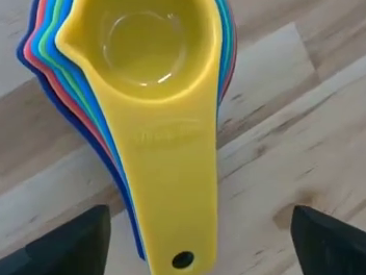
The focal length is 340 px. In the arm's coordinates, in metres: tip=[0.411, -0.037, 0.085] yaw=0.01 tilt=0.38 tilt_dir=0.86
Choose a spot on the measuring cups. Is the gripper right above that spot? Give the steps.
Measuring cups: at (136, 46)
Going straight down, the gripper lands at: (185, 208)
Gap right in the image ≈ -0.017 m
Gap up in the image ≈ 0.063 m
Image right, in the arm's axes = (cos(yaw), sin(yaw)) = (cos(0.01), sin(0.01)) = (1.000, 0.010)
Image up, in the arm's axes = (-sin(yaw), cos(yaw)) = (-0.010, 1.000)
Move = gap right × image right + gap up × image up = -0.017 × (1.000, 0.010) + 0.063 × (-0.010, 1.000) = (-0.018, 0.063) m
New position = tip + move = (0.411, -0.037) + (-0.018, 0.063) = (0.393, 0.026) m
Length of the move = √((-0.018)² + 0.063²) = 0.066 m
Lined up (within 0.02 m)? 0.066 ≥ 0.02, so no
